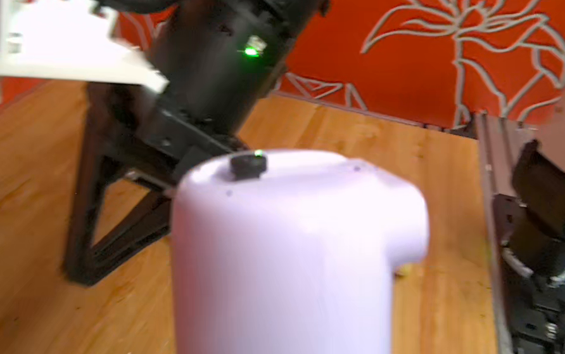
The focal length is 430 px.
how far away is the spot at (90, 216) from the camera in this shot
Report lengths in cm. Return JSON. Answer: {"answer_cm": 19.0}
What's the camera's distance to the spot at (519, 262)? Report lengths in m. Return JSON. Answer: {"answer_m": 0.475}
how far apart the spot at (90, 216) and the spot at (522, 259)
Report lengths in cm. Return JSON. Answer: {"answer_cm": 45.1}
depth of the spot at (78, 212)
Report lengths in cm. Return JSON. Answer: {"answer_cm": 18.8}
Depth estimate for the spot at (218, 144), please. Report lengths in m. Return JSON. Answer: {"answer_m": 0.176}
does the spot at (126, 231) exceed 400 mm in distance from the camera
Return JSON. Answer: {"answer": false}
